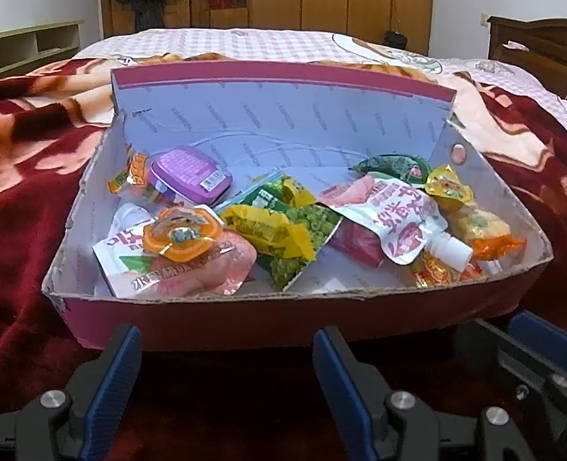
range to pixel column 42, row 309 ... 15 cm
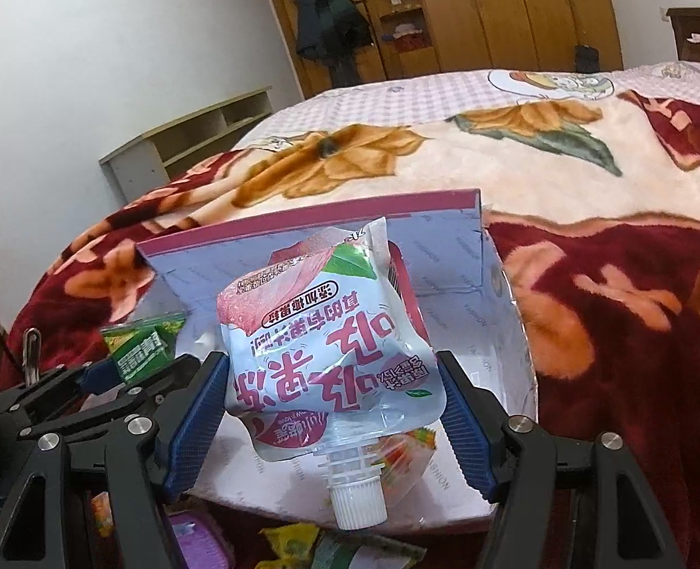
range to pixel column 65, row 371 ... 15 cm
